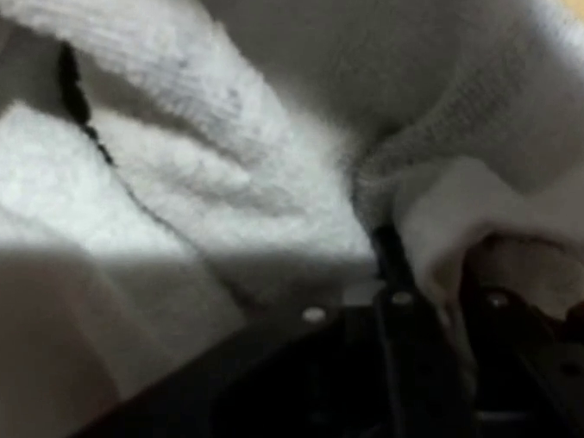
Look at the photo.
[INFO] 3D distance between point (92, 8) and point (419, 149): 81mm
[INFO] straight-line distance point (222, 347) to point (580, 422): 57mm
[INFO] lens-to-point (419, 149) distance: 155mm
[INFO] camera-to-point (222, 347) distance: 111mm
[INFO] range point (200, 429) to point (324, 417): 39mm
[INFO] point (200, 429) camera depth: 92mm
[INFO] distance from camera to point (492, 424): 95mm
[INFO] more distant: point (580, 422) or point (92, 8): Point (92, 8)
